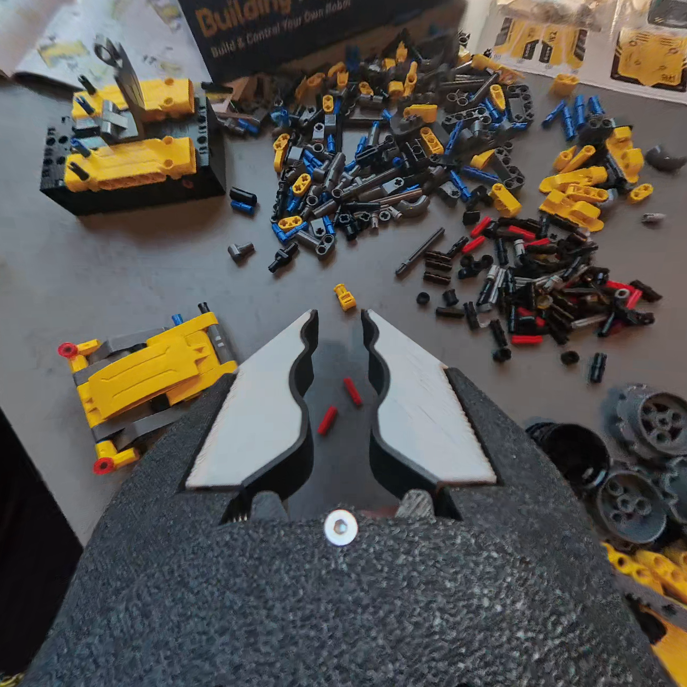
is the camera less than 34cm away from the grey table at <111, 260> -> yes
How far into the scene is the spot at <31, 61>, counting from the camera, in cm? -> Approximately 21.9cm.
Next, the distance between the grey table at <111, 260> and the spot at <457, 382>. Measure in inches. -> I get 8.8in.
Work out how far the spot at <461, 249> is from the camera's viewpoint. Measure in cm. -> I'd estimate 18.0cm.
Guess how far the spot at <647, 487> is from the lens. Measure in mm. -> I'd say 137mm.
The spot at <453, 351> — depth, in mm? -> Estimated at 169mm.
